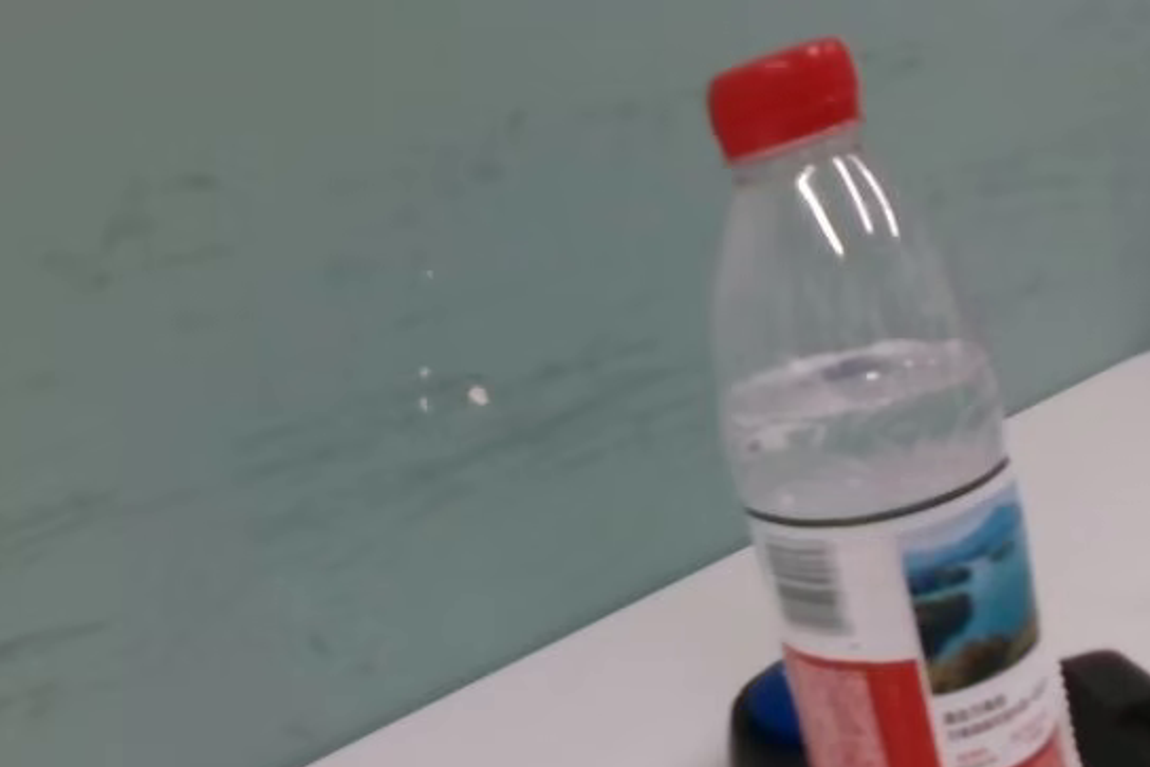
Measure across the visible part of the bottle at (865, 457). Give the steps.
Physical size: about 6.0 cm
Opposite edges: (738, 489), (1001, 424)
Size in pixels = sqrt((1001 - 738)^2 + (489 - 424)^2) = 271 px
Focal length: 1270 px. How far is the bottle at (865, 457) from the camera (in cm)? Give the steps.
Depth = focal length * physical size / size in pixels = 1270 * 6.0 / 271 = 28.1 cm
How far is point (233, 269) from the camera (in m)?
0.504
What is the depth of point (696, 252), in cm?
61.2
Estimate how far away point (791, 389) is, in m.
0.285
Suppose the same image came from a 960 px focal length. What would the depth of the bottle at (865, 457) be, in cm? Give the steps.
Depth = focal length * physical size / size in pixels = 960 * 6.0 / 271 = 21.3 cm
